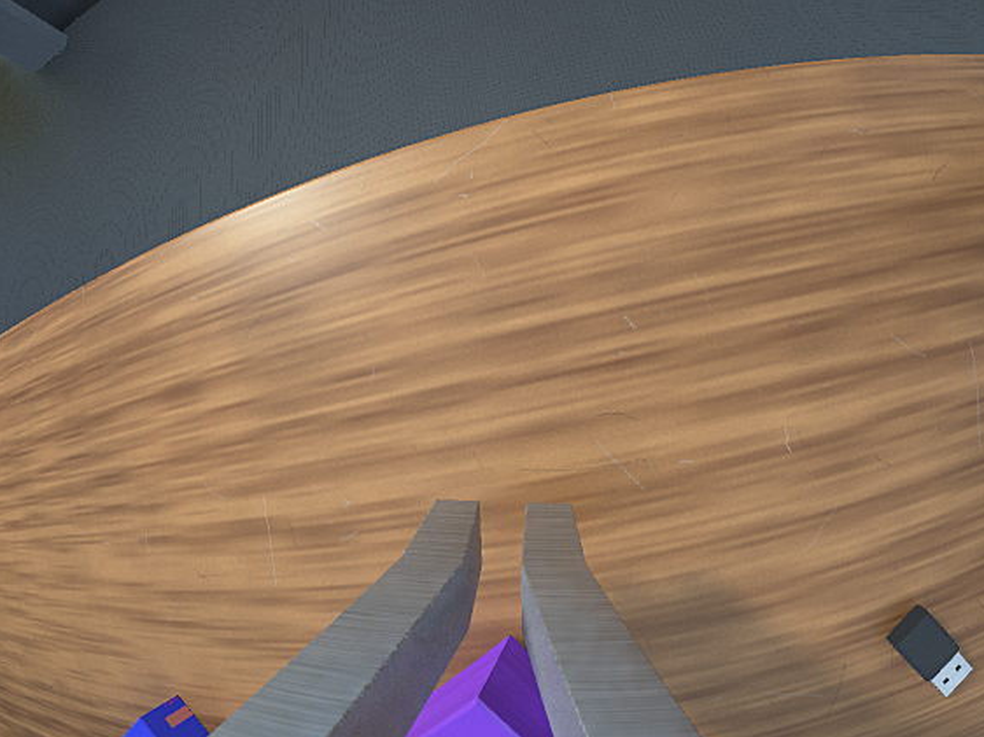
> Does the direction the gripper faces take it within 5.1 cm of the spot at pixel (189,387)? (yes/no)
No
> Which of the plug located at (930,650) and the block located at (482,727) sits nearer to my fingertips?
The block
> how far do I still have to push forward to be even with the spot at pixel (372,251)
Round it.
5 cm
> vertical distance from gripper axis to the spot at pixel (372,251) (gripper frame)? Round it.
6 cm up
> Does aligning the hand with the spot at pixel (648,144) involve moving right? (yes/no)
Yes
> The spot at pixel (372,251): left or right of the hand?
Left
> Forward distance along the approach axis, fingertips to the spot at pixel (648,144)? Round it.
5 cm
